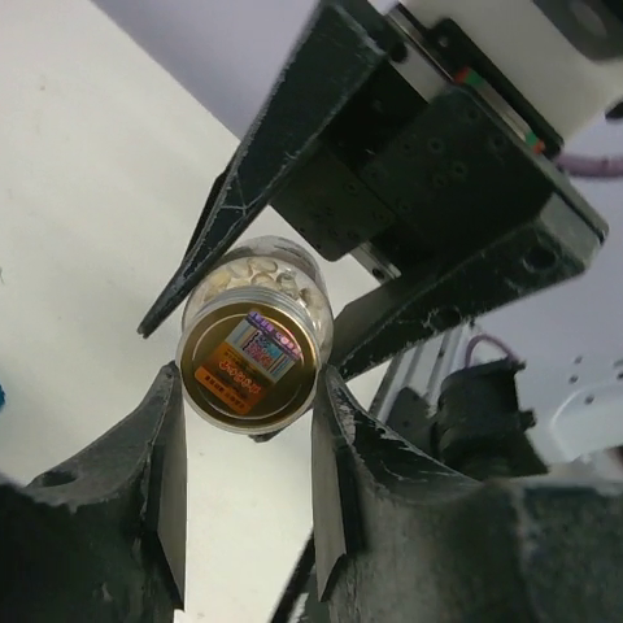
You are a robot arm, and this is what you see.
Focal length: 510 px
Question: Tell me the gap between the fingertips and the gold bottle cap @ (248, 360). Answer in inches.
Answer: roughly 0.6 in

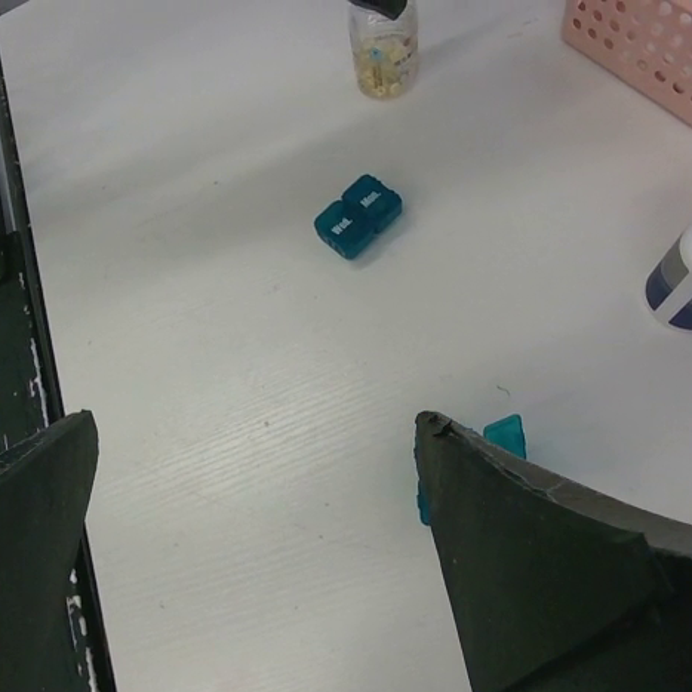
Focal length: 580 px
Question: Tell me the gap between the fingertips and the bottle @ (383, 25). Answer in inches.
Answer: roughly 14.9 in

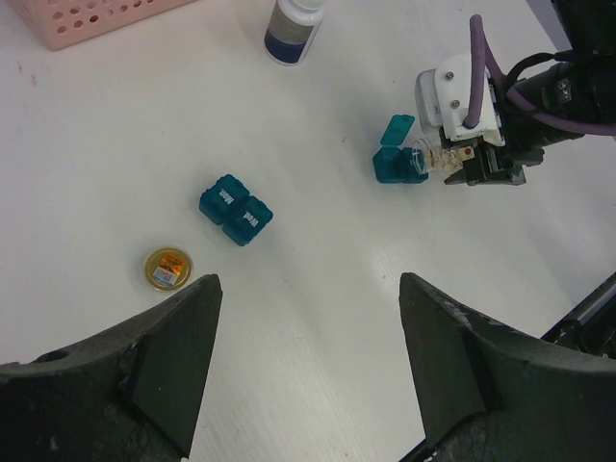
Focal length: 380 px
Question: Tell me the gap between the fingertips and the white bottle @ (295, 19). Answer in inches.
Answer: roughly 12.5 in

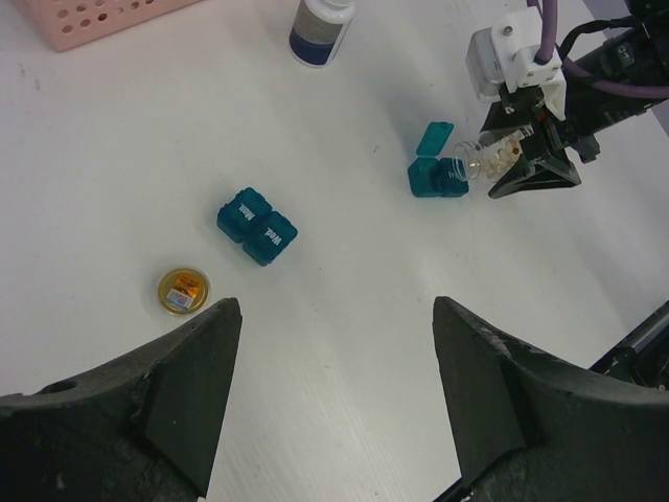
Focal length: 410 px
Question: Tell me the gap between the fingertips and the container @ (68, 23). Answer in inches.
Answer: roughly 13.2 in

